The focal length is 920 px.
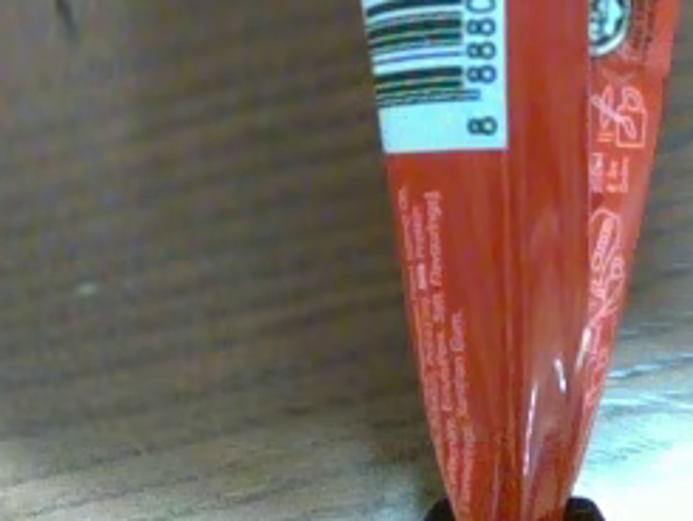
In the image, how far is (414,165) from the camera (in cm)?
8.0

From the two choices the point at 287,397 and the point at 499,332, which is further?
the point at 287,397

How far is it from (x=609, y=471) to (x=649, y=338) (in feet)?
0.058

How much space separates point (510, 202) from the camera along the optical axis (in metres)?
0.078

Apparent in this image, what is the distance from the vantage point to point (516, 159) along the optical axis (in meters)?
0.078

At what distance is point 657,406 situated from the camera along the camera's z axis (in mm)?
110

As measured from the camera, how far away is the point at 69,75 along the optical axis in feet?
0.363

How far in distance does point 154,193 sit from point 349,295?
0.026m

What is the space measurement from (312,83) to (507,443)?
0.161 ft

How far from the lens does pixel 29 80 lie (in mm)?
111

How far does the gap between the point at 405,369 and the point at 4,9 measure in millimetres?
62

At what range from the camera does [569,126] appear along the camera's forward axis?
0.255 ft

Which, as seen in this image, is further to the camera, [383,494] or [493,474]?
[383,494]

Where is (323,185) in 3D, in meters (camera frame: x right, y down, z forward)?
(-0.002, -0.009, 0.109)

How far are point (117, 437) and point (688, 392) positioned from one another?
7.0cm

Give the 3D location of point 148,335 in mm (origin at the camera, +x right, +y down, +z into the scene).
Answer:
(-23, 9, 116)

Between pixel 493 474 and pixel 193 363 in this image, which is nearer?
pixel 493 474

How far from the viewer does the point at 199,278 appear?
0.113 metres

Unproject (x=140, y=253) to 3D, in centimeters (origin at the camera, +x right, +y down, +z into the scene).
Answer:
(-2.4, -0.1, 11.4)

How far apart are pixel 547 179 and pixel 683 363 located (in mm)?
43

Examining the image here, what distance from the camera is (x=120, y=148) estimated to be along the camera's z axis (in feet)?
0.366
